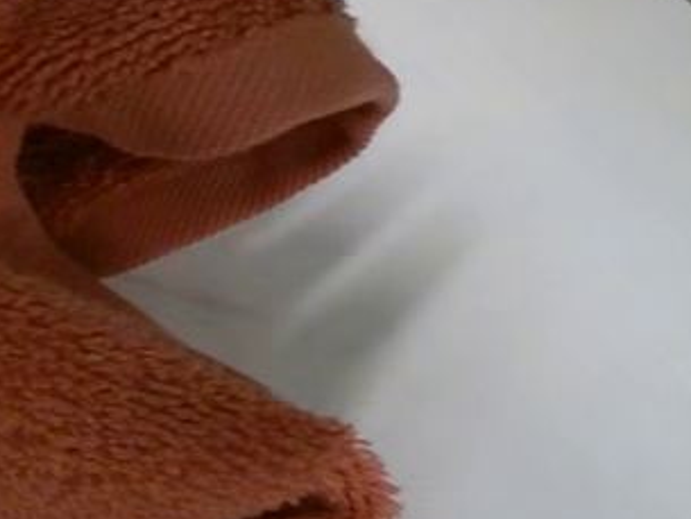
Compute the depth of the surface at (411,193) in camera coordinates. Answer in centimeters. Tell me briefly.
Approximately 31.9 centimeters.
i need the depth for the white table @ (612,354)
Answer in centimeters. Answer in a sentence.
The camera is 31.3 centimeters from the white table @ (612,354).
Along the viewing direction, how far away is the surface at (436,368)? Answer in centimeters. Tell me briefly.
Estimated at 26.7 centimeters.
